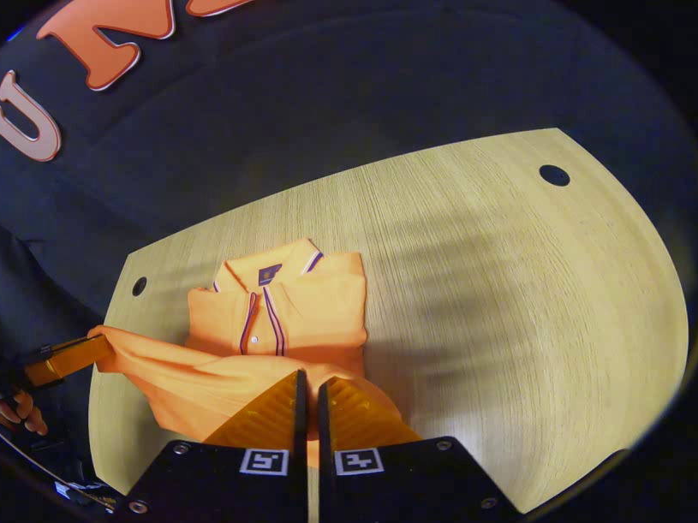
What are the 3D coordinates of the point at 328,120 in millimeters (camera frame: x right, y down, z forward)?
(-23, -246, 371)

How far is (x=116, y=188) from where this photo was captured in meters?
0.399

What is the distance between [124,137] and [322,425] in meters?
0.531

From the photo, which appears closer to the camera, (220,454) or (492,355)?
(220,454)

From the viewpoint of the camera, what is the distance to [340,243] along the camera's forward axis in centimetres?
39.9

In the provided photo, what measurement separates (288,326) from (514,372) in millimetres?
267

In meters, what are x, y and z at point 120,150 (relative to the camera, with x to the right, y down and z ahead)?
(-0.398, -0.234, 0.325)

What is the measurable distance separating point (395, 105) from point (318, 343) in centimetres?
39.3

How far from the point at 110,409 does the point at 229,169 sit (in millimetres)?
576

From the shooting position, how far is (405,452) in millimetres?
67

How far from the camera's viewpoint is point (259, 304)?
350 millimetres

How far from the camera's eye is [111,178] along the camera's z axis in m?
0.374

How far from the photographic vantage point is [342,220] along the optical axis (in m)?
0.423

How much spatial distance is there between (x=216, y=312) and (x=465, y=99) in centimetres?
54.6

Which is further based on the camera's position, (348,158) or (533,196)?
(348,158)

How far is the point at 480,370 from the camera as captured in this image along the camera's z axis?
234 mm

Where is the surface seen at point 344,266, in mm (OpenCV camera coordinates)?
(-5, 7, 351)

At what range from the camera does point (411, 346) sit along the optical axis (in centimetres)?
27.4

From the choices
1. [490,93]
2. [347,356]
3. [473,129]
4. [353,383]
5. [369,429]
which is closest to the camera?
[369,429]

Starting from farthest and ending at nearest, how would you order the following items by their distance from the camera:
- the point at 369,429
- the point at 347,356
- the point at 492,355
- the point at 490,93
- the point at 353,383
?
the point at 490,93 → the point at 347,356 → the point at 492,355 → the point at 353,383 → the point at 369,429

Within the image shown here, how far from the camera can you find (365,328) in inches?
11.97

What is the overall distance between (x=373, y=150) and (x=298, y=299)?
31.0 centimetres
